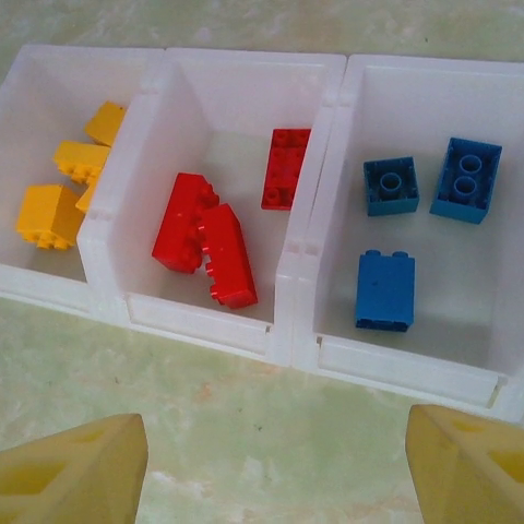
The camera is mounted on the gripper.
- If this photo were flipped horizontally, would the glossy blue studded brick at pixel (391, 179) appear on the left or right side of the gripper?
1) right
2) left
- 2
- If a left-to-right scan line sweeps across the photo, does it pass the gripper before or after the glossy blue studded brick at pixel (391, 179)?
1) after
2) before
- 2
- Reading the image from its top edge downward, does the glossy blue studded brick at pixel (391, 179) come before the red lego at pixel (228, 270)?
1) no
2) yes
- 2
